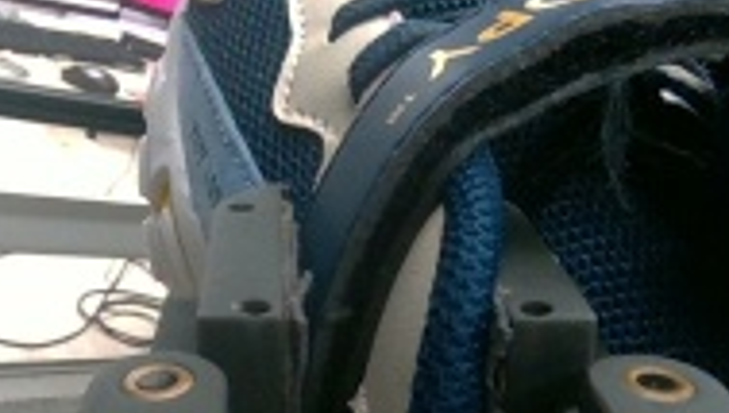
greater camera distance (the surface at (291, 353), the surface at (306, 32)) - The surface at (306, 32)
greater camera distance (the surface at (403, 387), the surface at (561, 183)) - The surface at (561, 183)
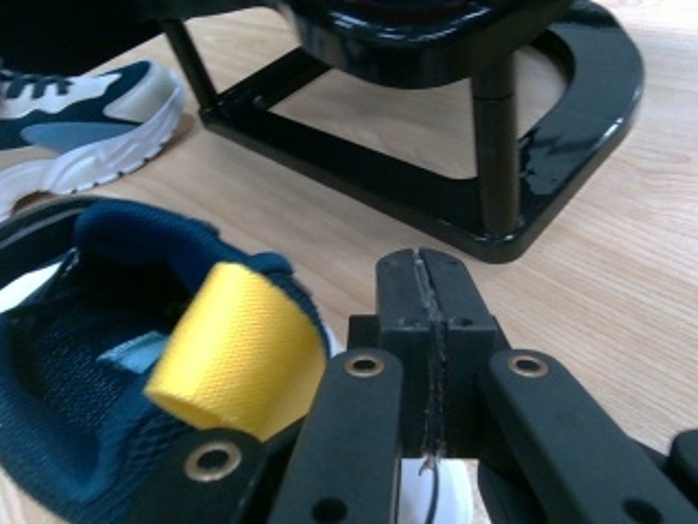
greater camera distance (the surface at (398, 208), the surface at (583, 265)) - The surface at (398, 208)
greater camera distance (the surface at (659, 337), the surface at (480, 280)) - The surface at (480, 280)
